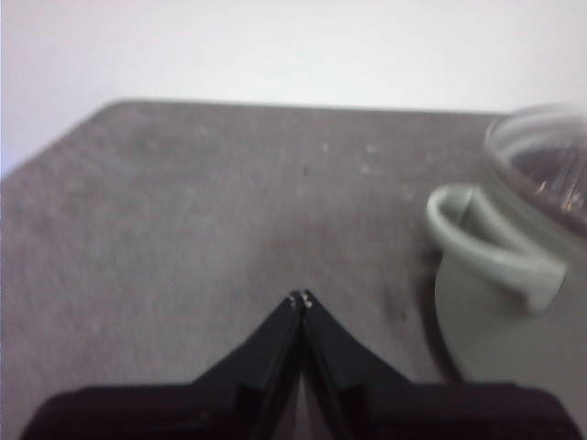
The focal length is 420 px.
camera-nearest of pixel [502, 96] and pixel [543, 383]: pixel [543, 383]
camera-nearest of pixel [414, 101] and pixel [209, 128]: pixel [209, 128]
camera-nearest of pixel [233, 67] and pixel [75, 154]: pixel [75, 154]
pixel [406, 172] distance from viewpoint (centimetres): 52.4
